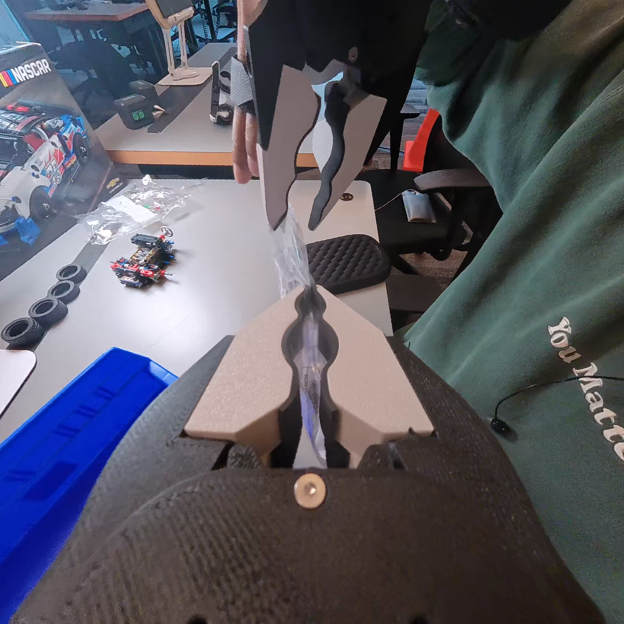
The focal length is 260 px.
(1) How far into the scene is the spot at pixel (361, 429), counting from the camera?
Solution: Approx. 66 millimetres.
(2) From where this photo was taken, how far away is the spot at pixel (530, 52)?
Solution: Approx. 233 millimetres.
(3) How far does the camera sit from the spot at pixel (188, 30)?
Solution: Approx. 3605 millimetres.
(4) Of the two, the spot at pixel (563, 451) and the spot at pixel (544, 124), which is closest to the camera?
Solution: The spot at pixel (563, 451).
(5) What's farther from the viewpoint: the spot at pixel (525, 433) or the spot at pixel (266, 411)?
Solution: The spot at pixel (525, 433).
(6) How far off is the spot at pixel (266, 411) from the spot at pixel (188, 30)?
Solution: Approx. 5534 millimetres.
